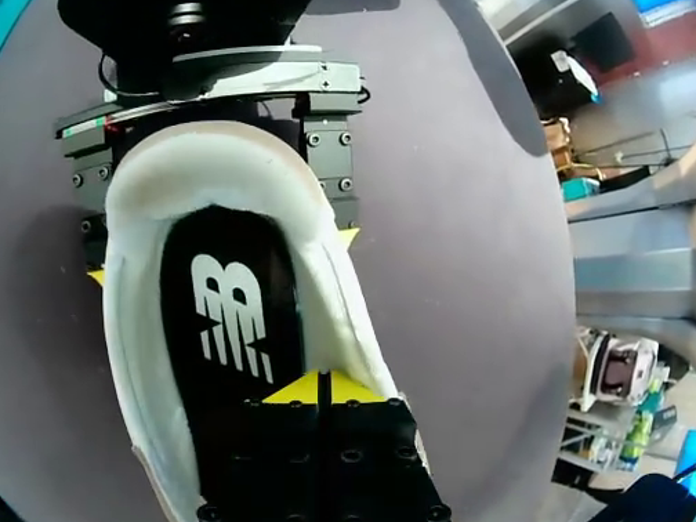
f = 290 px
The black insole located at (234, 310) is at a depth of 11.7 centimeters.
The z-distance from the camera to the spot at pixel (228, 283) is 11.7 centimeters.
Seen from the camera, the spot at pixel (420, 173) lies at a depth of 20.6 centimeters.
